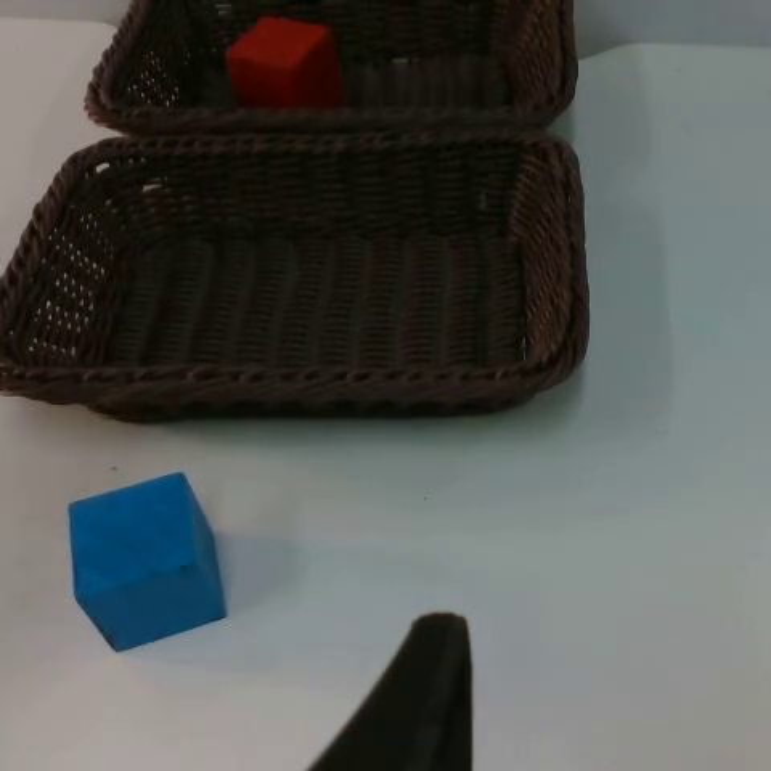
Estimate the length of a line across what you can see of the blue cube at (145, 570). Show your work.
True size ≈ 6.7 cm
Endpoints: (122, 489), (164, 636)
Size in pixels = √((164 - 122)² + (636 - 489)²) = 153 px
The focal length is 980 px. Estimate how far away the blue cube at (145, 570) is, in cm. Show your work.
Depth = focal length × true size / size in pixels = 980 × 6.7 / 153 = 42.9 cm
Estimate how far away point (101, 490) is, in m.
0.492
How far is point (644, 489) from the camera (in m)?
0.478
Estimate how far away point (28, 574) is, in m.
0.462
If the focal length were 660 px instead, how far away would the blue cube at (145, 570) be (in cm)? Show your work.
Depth = focal length × true size / size in pixels = 660 × 6.7 / 153 = 28.9 cm
